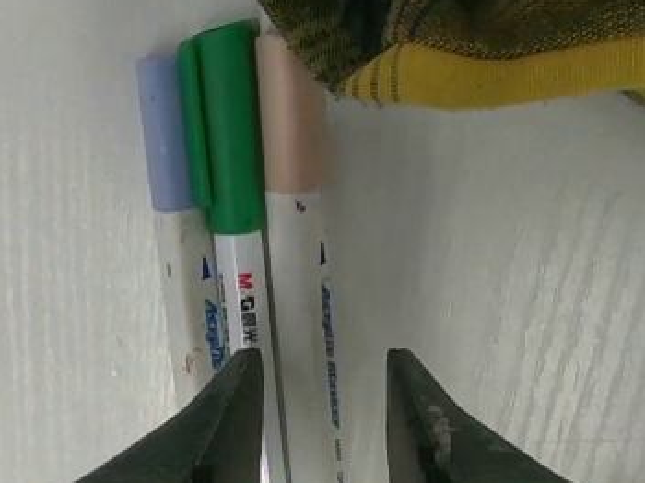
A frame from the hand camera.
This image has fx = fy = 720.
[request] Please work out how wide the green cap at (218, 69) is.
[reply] Around 1.4 cm.
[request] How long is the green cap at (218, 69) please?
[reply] Around 4.0 cm.
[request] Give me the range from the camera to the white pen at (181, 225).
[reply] Around 14.7 cm.
